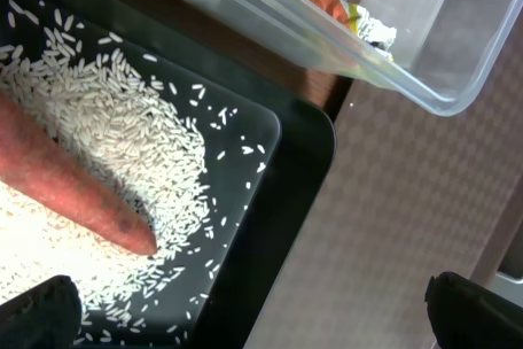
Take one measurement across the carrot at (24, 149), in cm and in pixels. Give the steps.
Real size ≈ 2.6 cm
Edge pixels: (1, 180), (41, 127)
Size in pixels = sqrt((41 - 1)^2 + (180 - 127)^2) = 66 px
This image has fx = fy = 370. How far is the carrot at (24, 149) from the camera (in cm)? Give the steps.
Depth = focal length * real size / size in pixels = 370 * 2.6 / 66 = 14.6 cm
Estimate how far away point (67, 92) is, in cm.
16.7
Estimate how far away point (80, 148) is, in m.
0.176
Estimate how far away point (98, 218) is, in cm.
17.0
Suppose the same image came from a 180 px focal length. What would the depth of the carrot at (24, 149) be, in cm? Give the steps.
Depth = focal length * real size / size in pixels = 180 * 2.6 / 66 = 7.1 cm
